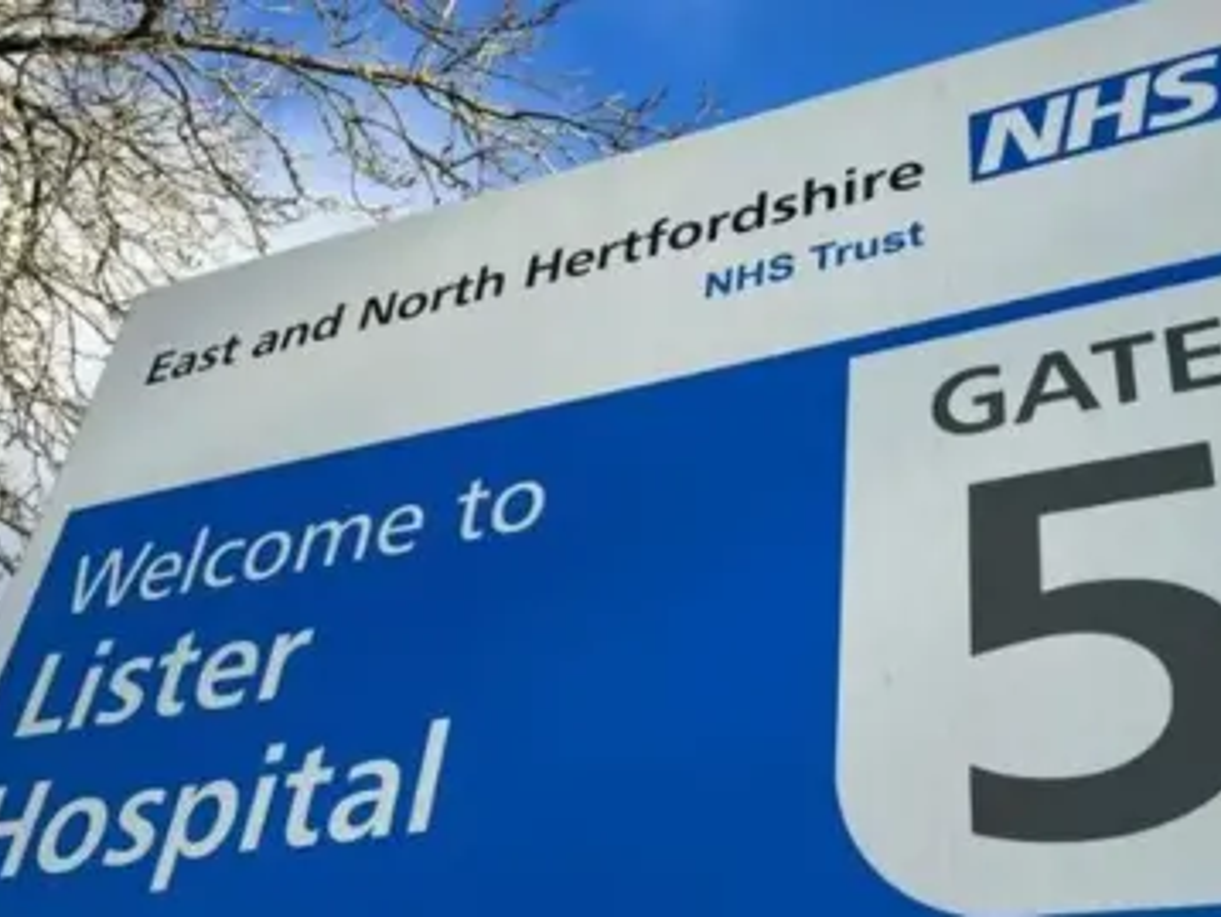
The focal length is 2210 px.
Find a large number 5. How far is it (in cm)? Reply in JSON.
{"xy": [1127, 615], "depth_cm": 207.7}
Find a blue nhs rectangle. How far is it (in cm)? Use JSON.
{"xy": [1103, 114], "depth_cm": 250.7}
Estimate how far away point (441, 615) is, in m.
2.407
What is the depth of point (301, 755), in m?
2.335
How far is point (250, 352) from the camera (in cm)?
294.0
